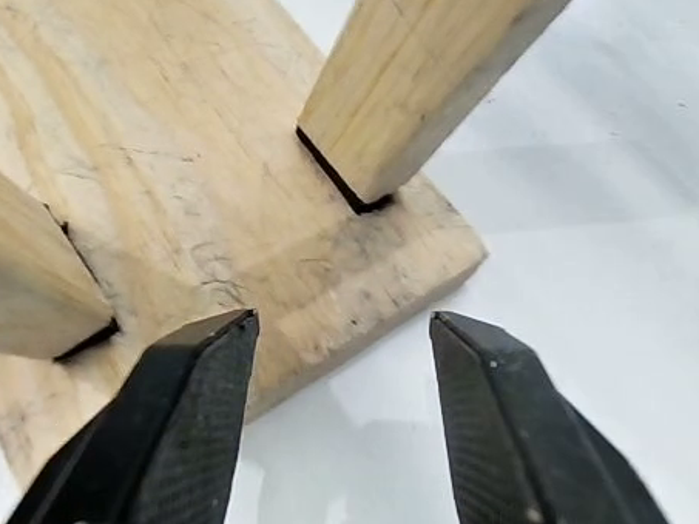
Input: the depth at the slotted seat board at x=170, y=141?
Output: 150 millimetres
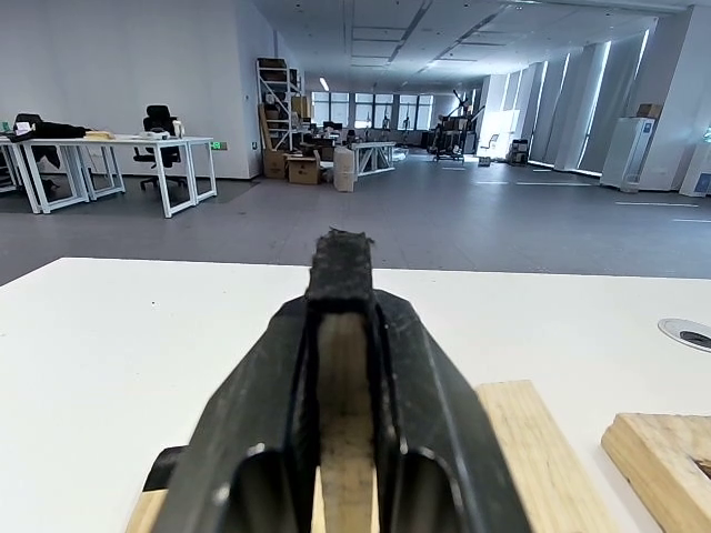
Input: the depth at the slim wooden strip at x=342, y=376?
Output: 70 millimetres
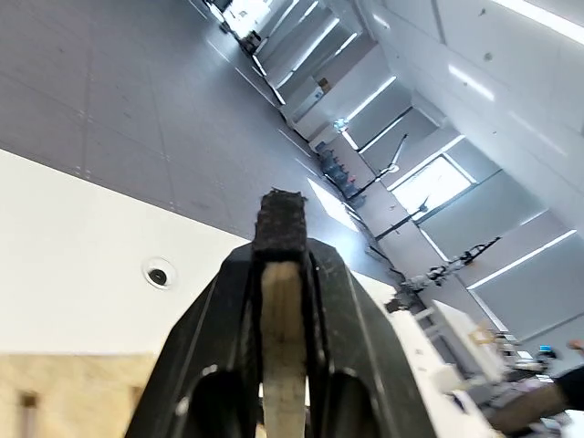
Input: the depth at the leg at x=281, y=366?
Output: 75 millimetres
